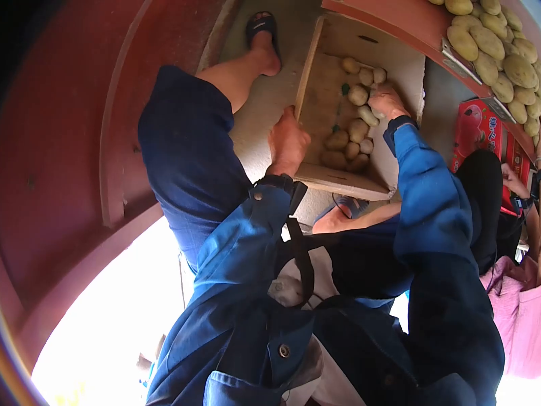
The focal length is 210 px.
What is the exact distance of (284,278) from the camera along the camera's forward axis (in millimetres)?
364

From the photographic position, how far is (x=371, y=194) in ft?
1.386

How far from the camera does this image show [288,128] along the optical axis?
38.2 centimetres

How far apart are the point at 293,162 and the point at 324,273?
0.221 meters

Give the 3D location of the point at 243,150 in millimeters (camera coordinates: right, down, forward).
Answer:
(-90, -168, 654)

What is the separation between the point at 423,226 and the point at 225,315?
10.84 inches

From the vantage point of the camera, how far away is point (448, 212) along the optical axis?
0.193 metres

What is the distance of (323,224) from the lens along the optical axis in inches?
24.46

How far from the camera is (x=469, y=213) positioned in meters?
0.193

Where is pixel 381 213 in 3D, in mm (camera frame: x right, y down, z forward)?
(249, 23, 423)

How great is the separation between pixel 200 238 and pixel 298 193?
0.202m

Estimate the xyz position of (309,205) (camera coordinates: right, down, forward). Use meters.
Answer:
(0.131, 0.010, 0.695)

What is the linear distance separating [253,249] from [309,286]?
5.33 inches

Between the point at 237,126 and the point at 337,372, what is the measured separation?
64.4 centimetres

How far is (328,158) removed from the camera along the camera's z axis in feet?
1.987

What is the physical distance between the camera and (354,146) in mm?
589

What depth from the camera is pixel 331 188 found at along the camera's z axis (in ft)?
1.444
